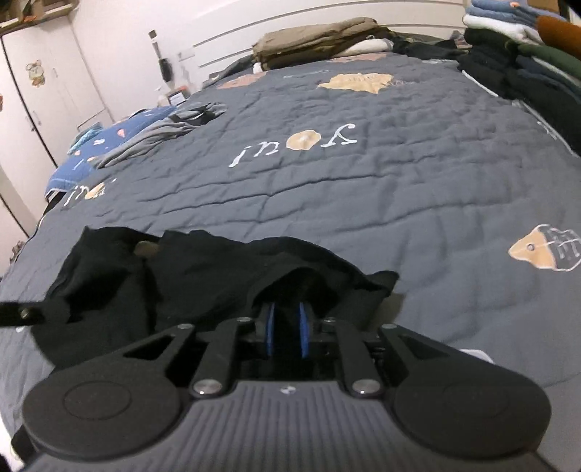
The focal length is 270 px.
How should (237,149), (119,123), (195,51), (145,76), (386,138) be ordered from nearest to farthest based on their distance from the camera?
(386,138) < (237,149) < (119,123) < (195,51) < (145,76)

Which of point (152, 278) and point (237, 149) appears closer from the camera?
point (152, 278)

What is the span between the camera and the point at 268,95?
71.5 centimetres

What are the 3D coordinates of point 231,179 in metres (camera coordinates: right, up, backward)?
(-0.079, 0.092, -0.373)

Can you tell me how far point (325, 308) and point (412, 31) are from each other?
1.639m

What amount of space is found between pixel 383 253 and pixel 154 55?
2.176m

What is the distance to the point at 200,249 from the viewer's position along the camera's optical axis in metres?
0.204

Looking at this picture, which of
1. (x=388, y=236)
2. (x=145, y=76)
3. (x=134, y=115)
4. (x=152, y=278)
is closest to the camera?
(x=152, y=278)

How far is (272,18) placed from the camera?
115.9 cm

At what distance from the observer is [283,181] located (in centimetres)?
33.4

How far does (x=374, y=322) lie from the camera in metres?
0.171

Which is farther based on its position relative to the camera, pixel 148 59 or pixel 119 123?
pixel 148 59

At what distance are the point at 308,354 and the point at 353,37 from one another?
1.409m

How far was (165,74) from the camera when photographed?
1569 millimetres

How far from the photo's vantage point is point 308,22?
1.139 m

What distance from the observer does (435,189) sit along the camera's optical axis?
0.248 m

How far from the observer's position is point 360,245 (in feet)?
0.750

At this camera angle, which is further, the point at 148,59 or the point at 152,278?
the point at 148,59

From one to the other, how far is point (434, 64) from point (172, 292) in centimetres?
102.9

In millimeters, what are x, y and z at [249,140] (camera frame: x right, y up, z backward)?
(-68, 187, -464)

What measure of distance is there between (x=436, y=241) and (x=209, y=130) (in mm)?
553

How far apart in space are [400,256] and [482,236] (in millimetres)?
81

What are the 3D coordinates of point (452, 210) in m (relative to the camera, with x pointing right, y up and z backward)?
(0.157, 0.032, -0.221)
